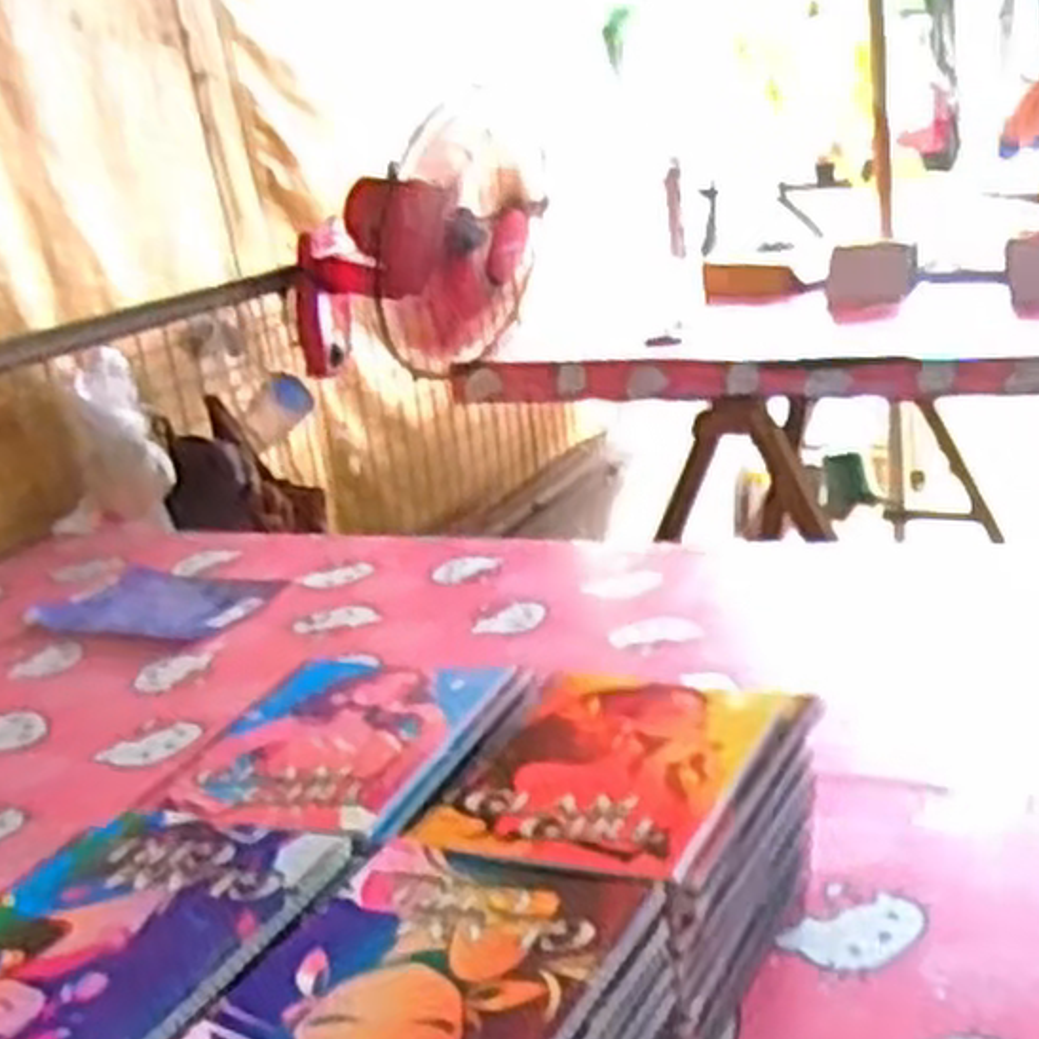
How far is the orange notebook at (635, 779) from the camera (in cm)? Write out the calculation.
Edge pixels: (407, 833), (811, 699)
Physical size ~ 23.4 cm
Apparent size = sqrt((811 - 407)**2 + (833 - 699)**2) = 426 px
Focal length ~ 1400 px
Distance from the camera = focal length * physical size / apparent size = 1400 * 23.4 / 426 = 76.9 cm
